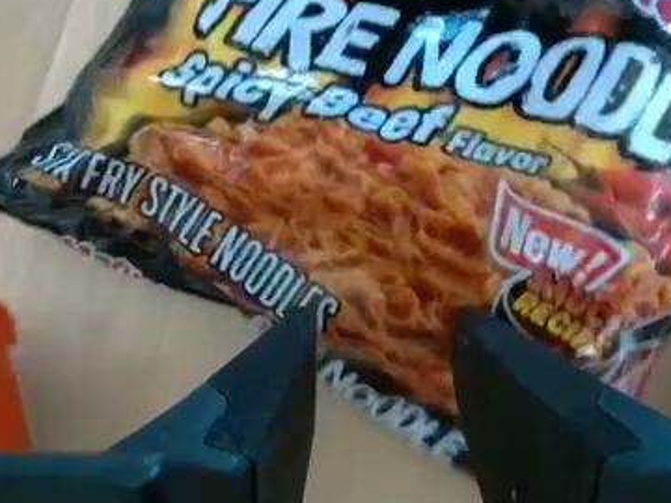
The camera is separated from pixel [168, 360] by 0.138 metres.
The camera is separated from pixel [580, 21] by 0.116 metres.
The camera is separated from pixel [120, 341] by 0.138 metres.
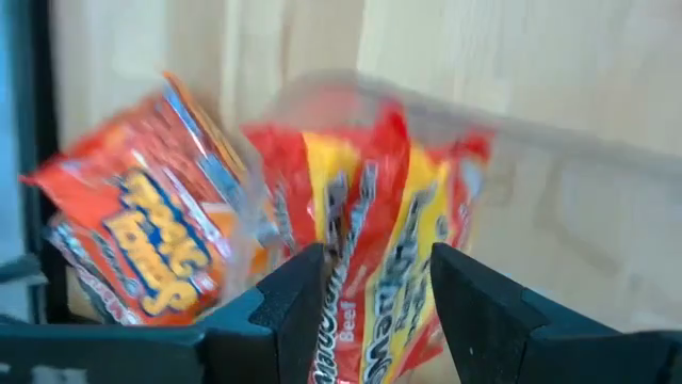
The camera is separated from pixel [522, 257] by 0.235 metres.
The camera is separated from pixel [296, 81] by 0.248 metres.
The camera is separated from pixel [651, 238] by 0.216 metres.
